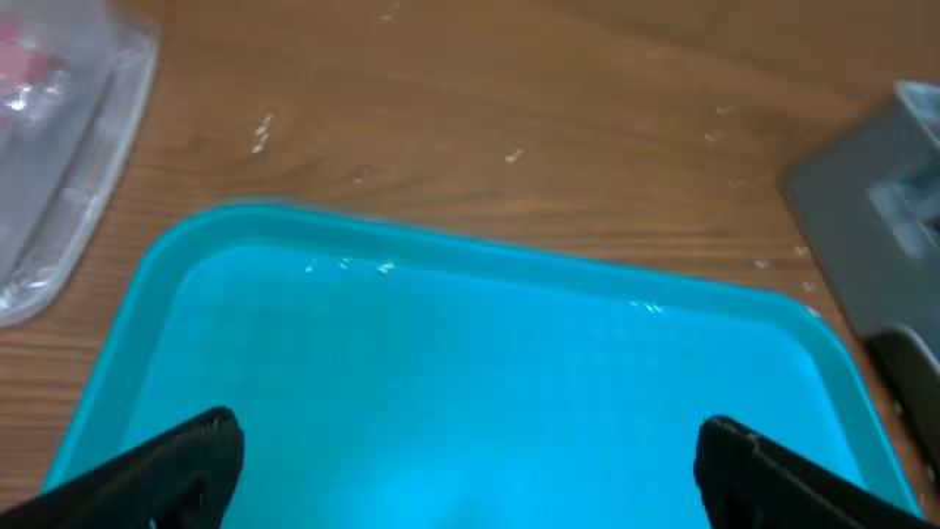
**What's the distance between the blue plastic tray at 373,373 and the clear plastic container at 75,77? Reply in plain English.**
Roughly 21.2 cm.

